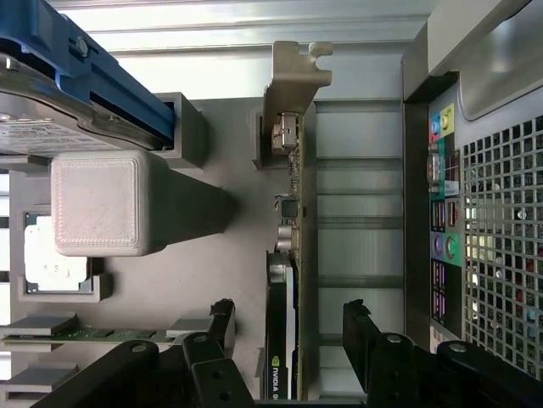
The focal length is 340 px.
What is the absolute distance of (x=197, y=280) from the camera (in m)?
0.228

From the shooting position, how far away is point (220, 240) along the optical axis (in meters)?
0.227

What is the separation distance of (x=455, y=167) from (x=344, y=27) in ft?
0.409

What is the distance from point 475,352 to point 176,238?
97 millimetres

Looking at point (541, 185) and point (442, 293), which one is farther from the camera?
point (442, 293)

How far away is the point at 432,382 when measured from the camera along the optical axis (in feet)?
0.295

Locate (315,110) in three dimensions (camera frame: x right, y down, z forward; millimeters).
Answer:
(30, -66, 226)

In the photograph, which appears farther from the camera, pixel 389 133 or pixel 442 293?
pixel 389 133

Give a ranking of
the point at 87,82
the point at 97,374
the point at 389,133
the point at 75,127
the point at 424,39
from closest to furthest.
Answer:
1. the point at 97,374
2. the point at 87,82
3. the point at 75,127
4. the point at 424,39
5. the point at 389,133

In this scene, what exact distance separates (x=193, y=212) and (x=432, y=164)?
14.1 centimetres

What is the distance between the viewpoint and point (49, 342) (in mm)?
204

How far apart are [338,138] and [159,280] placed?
0.512ft

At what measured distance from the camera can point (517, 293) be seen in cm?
12.6

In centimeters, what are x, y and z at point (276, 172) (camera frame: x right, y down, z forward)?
(0.4, -2.4, 22.5)

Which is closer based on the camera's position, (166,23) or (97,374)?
(97,374)

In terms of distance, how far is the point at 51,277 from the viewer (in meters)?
0.218

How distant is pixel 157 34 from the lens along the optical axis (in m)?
0.239

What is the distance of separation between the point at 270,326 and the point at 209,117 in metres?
0.146

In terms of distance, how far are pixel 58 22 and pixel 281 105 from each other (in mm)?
76

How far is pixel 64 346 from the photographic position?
0.757ft

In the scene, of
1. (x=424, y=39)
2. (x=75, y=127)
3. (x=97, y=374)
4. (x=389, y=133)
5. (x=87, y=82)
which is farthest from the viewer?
(x=389, y=133)

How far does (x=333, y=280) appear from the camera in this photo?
227 millimetres

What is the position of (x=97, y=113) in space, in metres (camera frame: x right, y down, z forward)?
(-0.067, -0.037, 0.128)
